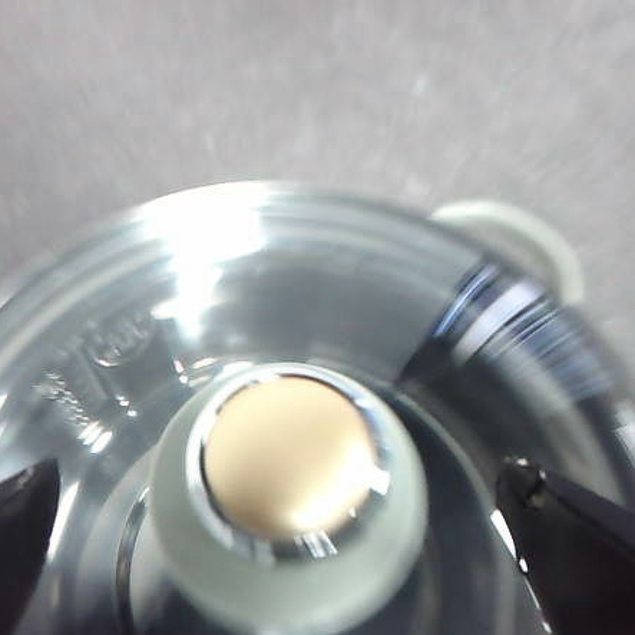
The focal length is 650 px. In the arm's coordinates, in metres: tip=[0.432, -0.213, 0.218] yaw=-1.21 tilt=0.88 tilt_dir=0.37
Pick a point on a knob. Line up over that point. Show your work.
Knob: at (293, 495)
Where the gripper would land: (282, 497)
Error right in the picture ≈ 0.003 m
Error up in the picture ≈ 0.001 m
Picture right, in the arm's axes = (cos(yaw), sin(yaw)) = (cos(-1.21), sin(-1.21)) = (0.353, -0.936)
Picture up, in the arm's axes = (-sin(yaw), cos(yaw)) = (0.936, 0.353)
Move = error right × picture right + error up × picture up = 0.003 × (0.353, -0.936) + 0.001 × (0.936, 0.353) = (0.002, -0.002) m
Target = tip + move = (0.432, -0.213) + (0.002, -0.002) = (0.434, -0.215) m
Distance to move = √(0.002² + (-0.002)²) = 0.003 m
Lined up before moving (within 0.02 m)? 0.003 < 0.02, so yes
